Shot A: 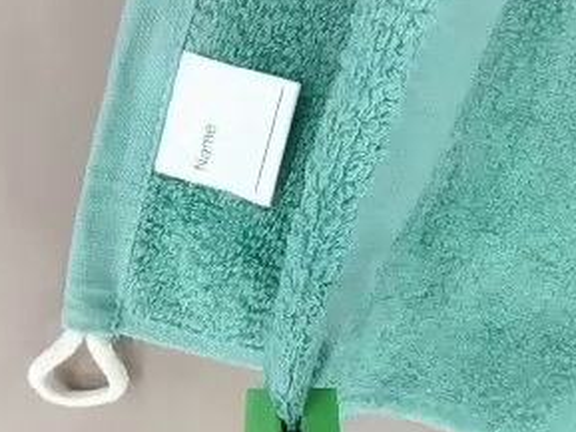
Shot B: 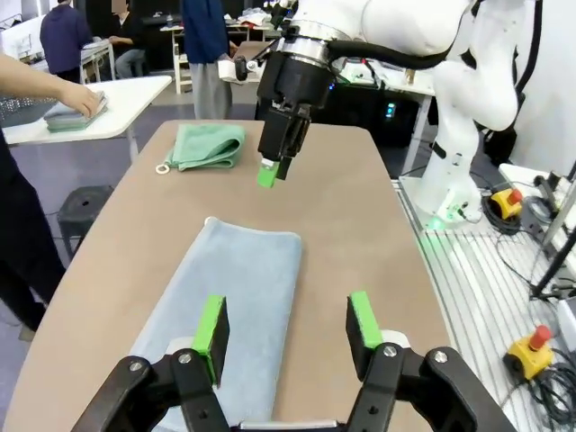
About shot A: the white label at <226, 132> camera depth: 18 cm
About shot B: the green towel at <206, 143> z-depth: 74 cm
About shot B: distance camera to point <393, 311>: 44 cm
